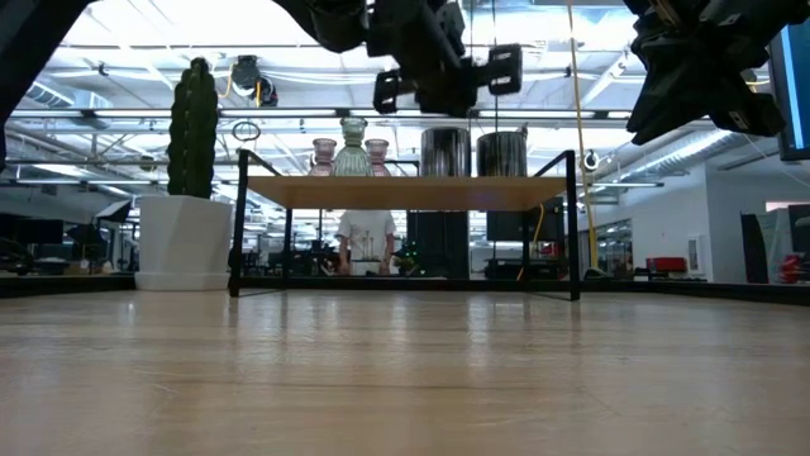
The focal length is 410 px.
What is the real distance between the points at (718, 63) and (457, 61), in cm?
23.9
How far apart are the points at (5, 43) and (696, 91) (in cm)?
60.5
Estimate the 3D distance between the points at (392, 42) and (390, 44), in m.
0.003
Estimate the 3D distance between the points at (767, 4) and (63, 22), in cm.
61.7
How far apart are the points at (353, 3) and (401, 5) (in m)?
0.045
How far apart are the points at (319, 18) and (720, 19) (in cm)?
33.0
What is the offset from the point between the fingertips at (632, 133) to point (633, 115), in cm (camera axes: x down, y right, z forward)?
-1.4, -0.2, -0.5
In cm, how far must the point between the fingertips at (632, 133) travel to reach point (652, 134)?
1.5
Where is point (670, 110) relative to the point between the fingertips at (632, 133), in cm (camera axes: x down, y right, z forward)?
-1.8, 2.8, -0.8
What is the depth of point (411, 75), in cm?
43.8
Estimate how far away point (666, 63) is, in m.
0.347
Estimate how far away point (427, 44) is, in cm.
40.2
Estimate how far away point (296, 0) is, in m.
0.378
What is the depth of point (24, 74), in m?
0.397
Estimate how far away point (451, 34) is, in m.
0.448
